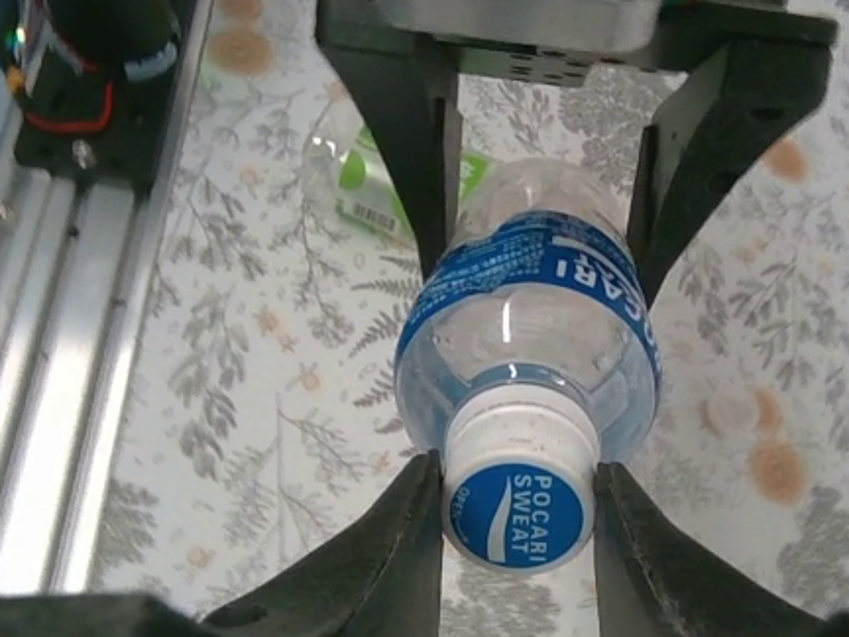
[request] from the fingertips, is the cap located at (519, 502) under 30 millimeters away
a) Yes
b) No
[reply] a
